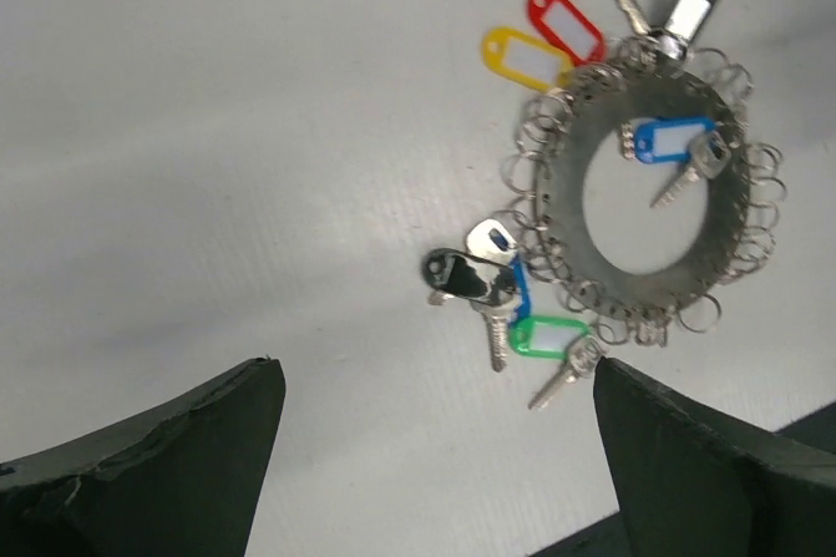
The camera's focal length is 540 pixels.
Width-wise, the yellow tag located at (518, 55) comes in at 2.5 cm.
From one end to the other, the yellow tag located at (518, 55) is roughly 4.4 cm.
In camera coordinates, the green-tagged key located at (547, 335) has a depth of 29.1 cm.
The actual distance between the black-headed key located at (456, 273) and the blue-tagged key located at (668, 138) is close to 14.2 cm.
Straight-line distance, the yellow tag located at (518, 55) to the red tag located at (566, 26): 3.1 cm.
